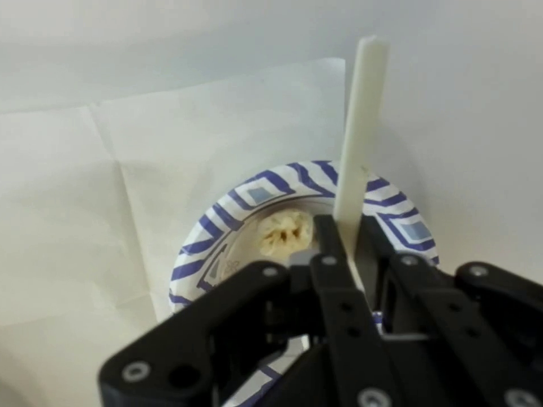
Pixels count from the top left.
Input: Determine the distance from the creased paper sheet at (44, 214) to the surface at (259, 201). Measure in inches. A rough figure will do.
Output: That's roughly 5 inches.
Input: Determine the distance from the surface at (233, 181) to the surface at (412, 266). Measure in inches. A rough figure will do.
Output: That's roughly 5 inches.
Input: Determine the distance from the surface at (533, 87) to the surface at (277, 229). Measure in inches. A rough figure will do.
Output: That's roughly 7 inches.
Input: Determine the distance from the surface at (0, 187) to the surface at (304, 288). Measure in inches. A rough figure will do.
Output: That's roughly 7 inches.
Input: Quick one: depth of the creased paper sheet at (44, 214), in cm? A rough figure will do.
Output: 22 centimetres from the camera.
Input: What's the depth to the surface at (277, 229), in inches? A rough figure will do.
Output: Somewhere near 9 inches.
